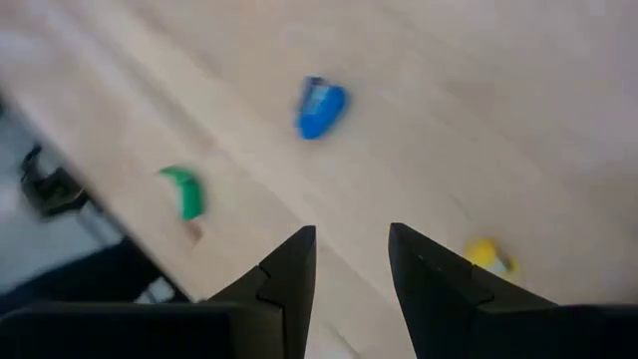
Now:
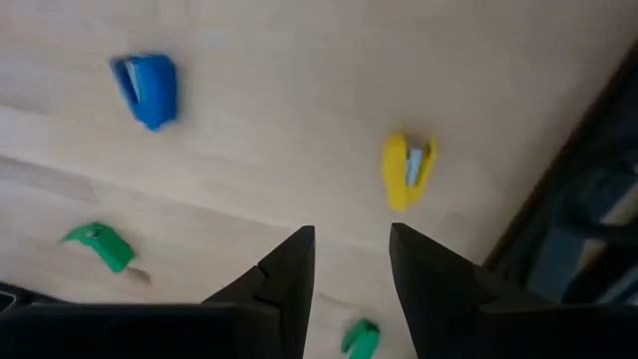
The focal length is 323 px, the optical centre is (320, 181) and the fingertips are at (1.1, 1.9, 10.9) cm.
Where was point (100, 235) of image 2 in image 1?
[189, 184]
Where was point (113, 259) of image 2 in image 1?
[186, 208]
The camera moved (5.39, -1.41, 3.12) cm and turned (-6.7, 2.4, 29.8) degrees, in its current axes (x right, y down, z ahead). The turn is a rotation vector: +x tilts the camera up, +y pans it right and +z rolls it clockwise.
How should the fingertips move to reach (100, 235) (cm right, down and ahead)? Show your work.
Match in image 1: (189, 184)
Lens distortion: small
Corrected for the turn = (189, 184) rotated by (6.7, -2.4, -29.8) degrees = (184, 217)
Disparity in x = 184 - 100 = 84 px
Pixels from centre = 184 - 320 = -136 px
Depth = (focal length * move right - pixels from centre * move ahead) / disparity = (323 * 5.39 - (-136) * 3.12) / 84 = (1740.97 - (-424.32)) / 84 = 2165.29 / 84 = 25.8 cm
Right of the camera ≈ -17.8 cm
Down from the camera ≈ 4.4 cm
Offset = (right, down, depth) - fingertips = (-17.8, 4.4, 25.8) - (1.1, 1.9, 10.9) = (-18.9, 2.5, 14.9) cm
Between the fingers? no
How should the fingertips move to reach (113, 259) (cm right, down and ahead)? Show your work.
Match in image 1: (186, 208)
Lens distortion: small
Corrected for the turn = (186, 208) rotated by (6.7, -2.4, -29.8) degrees = (194, 239)
Disparity in x = 194 - 113 = 81 px
Pixels from centre = 194 - 320 = -126 px
Depth = (focal length * move right - pixels from centre * move ahead) / disparity = (323 * 5.39 - (-126) * 3.12) / 81 = (1740.97 - (-393.12)) / 81 = 2134.09 / 81 = 26.3 cm
Right of the camera ≈ -17.1 cm
Down from the camera ≈ 6.5 cm
Offset = (right, down, depth) - fingertips = (-17.1, 6.5, 26.3) - (1.1, 1.9, 10.9) = (-18.2, 4.6, 15.4) cm
Between the fingers? no
